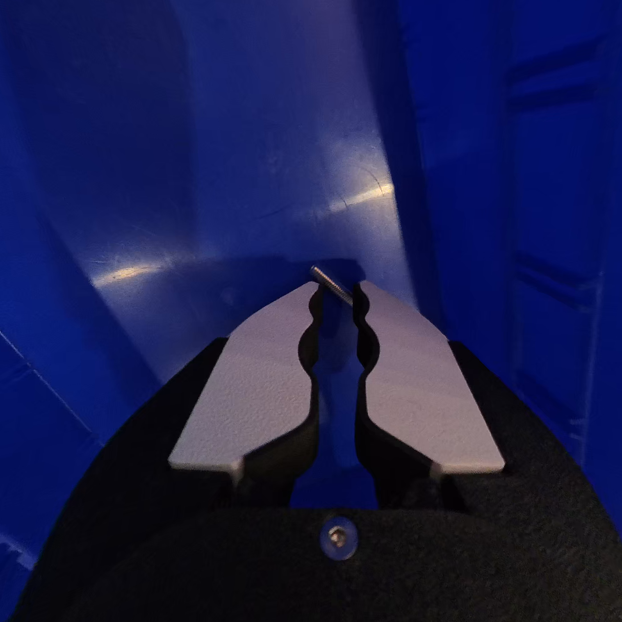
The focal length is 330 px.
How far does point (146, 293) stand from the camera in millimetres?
144

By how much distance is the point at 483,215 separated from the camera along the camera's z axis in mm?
103

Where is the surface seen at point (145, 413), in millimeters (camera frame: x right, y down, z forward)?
(-36, 22, 77)

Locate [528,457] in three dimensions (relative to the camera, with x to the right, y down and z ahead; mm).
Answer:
(43, 29, 62)

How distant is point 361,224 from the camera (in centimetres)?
13.7

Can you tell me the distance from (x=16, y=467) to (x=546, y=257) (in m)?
0.196

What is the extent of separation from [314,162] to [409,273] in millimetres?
63

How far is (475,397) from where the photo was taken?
7.5 cm

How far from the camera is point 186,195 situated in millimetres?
128

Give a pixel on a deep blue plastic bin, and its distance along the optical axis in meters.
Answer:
[246,104], 0.116 meters

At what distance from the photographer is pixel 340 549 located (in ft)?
0.177

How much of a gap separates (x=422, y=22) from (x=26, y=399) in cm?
20.1

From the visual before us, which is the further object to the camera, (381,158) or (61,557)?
(381,158)

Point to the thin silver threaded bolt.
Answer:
[330, 286]

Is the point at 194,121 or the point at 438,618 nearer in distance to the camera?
the point at 438,618

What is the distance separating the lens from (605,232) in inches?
2.58

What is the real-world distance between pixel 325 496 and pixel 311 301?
13.7 centimetres

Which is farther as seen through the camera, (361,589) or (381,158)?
(381,158)

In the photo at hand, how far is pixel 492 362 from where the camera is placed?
5.23 inches
